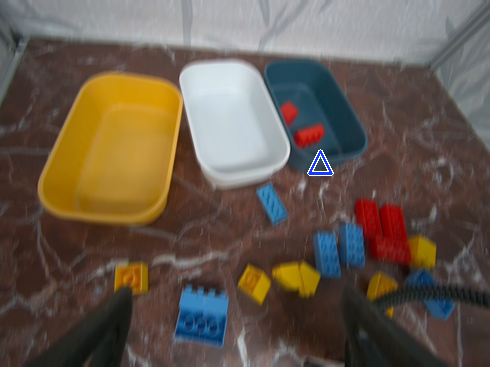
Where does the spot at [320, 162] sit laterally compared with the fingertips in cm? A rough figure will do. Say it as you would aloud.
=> Right by fifteen centimetres.
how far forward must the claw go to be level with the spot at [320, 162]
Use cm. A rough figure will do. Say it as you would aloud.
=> Twenty-eight centimetres.
